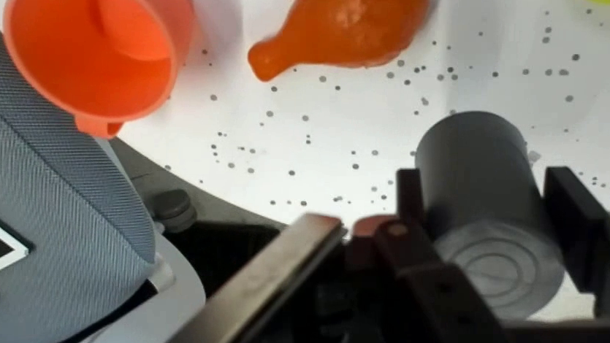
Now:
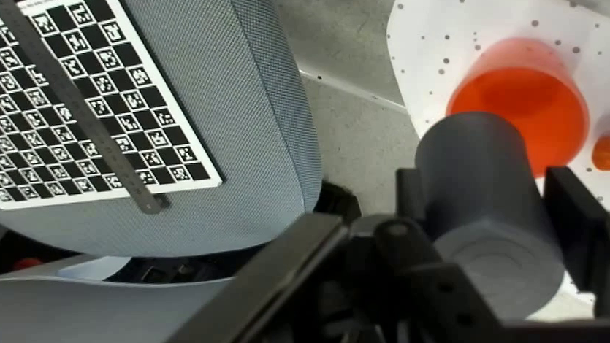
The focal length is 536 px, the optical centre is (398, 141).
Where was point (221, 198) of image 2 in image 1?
[41, 267]
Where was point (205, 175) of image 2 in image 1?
[7, 248]
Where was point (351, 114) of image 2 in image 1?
hidden
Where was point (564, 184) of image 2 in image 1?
on the gripper
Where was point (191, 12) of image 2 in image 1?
out of view
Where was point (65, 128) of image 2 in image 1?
out of view
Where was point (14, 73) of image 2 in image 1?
out of view
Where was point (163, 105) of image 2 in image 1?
out of view
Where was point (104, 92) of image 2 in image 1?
out of view
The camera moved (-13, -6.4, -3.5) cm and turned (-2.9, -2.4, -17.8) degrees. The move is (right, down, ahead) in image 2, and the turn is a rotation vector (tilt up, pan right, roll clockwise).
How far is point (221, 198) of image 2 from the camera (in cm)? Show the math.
In image 1: (41, 267)
Lens distortion: small
With the camera's turn undone = (41, 267) rotated by (2.9, 2.4, 17.8) degrees = (58, 129)
Shift in x = 58 − 221 = -163 px
Pixels from centre = 58 − 398 = -340 px
Depth = (focal length × move right − pixels from centre × move ahead) ÷ shift = (536 × (-13) − (-340) × (-3.5)) ÷ (-163) = (-6968 − 1190) ÷ (-163) = -8158 ÷ (-163) = 50.0 cm
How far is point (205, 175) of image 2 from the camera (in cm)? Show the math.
In image 1: (7, 248)
Lens distortion: small
With the camera's turn undone = (7, 248) rotated by (2.9, 2.4, 17.8) degrees = (32, 101)
Shift in x = 32 − 205 = -173 px
Pixels from centre = 32 − 398 = -366 px
Depth = (focal length × move right − pixels from centre × move ahead) ÷ shift = (536 × (-13) − (-366) × (-3.5)) ÷ (-173) = (-6968 − 1281) ÷ (-173) = -8249 ÷ (-173) = 47.7 cm
